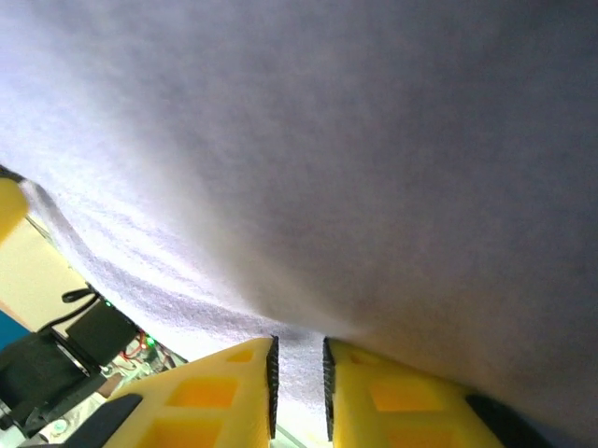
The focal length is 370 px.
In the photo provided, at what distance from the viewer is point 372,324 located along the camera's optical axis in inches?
3.18

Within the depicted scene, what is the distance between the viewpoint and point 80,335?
39.6cm

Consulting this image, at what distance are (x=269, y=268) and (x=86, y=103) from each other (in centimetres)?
5.9

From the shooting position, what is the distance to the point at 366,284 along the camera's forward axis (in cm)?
7.5

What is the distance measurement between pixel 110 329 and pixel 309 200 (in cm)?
42.1

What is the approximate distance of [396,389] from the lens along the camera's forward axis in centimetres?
7.0

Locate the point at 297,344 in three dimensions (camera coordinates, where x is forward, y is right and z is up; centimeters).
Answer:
(10.2, 0.0, -3.4)

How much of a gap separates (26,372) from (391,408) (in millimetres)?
418

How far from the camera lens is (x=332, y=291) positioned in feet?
0.269

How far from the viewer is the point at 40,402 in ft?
1.126

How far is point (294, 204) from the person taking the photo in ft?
0.235

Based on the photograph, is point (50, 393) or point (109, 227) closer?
point (109, 227)

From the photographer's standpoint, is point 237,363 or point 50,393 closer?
point 237,363

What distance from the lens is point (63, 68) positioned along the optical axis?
3.27 inches

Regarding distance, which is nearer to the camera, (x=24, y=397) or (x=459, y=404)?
(x=459, y=404)

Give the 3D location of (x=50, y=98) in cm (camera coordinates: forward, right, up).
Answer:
(9.2, -6.2, 3.2)

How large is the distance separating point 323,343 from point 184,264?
0.152 feet

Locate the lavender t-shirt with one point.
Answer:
(327,159)
